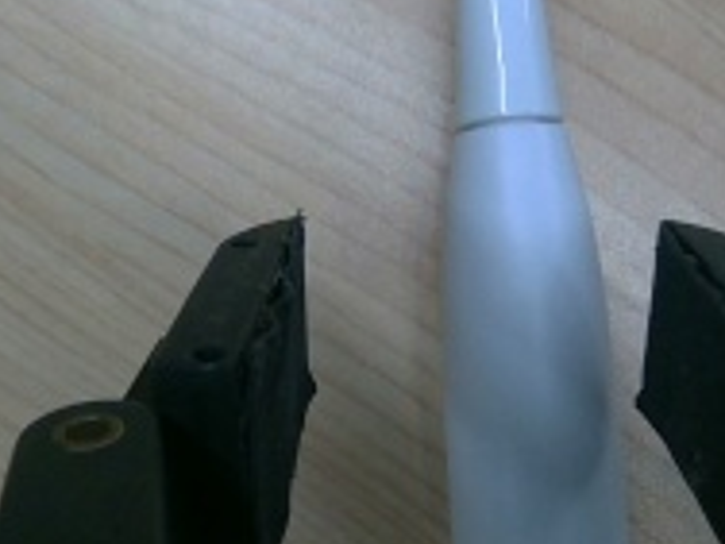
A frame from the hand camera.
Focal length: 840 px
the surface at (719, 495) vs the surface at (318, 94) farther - the surface at (318, 94)
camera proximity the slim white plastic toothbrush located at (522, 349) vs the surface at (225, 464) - the surface at (225, 464)
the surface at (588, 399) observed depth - 9.4 cm
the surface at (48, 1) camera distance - 13.8 cm
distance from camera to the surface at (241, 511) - 7.4 cm
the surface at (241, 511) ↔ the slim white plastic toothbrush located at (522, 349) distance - 3.6 cm
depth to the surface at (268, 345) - 7.8 cm
